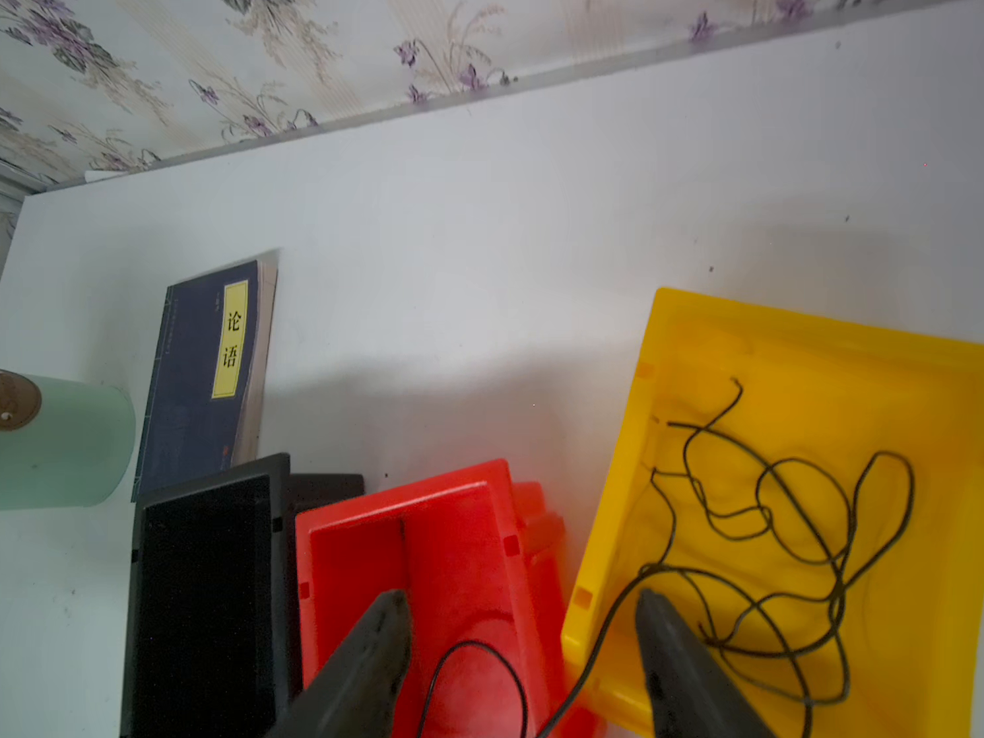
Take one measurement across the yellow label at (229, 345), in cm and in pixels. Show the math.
Real span ≈ 9.2 cm
Edges: (224, 397), (237, 282)
Span in the image = √((237 − 224)² + (397 − 282)²) = 116 px
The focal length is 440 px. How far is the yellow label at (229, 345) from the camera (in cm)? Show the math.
Distance = focal length × real span ÷ span in the image = 440 × 9.2 ÷ 116 = 34.9 cm
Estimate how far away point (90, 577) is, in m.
0.388
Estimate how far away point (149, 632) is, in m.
0.256
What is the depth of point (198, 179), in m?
0.449
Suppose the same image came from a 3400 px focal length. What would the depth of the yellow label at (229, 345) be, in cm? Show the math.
Distance = focal length × real span ÷ span in the image = 3400 × 9.2 ÷ 116 = 269.7 cm
